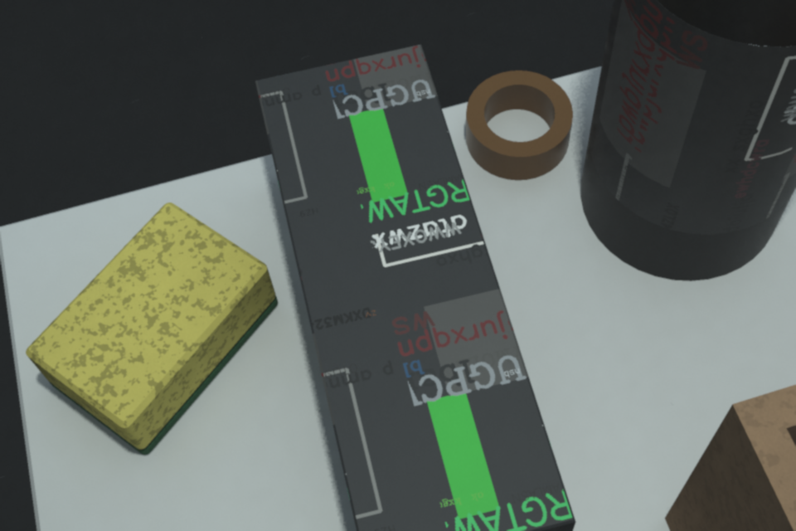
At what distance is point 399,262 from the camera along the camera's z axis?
407mm

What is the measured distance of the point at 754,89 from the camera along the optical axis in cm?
35.9

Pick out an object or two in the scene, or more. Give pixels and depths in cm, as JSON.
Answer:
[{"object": "sponge", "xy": [155, 326], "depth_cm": 43.9}]

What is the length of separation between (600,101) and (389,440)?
159mm

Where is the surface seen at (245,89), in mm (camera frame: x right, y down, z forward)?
(-189, -218, 1366)

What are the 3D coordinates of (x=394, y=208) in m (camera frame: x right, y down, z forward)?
(-0.001, -0.022, 0.418)

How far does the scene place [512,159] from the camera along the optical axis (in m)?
0.491

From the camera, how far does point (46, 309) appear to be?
0.485m

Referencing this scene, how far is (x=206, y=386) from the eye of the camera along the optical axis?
462 mm

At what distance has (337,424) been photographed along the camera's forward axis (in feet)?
1.240

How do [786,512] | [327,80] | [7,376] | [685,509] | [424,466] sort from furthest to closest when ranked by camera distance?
[7,376] → [327,80] → [685,509] → [424,466] → [786,512]

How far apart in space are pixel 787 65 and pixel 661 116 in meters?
0.052

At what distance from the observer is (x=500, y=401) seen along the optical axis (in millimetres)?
379

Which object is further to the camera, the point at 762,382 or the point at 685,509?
the point at 762,382

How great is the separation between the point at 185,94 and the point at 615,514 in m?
1.046

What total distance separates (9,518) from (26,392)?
28.46 inches

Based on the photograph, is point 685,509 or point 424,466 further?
point 685,509

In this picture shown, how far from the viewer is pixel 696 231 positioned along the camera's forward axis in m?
0.440
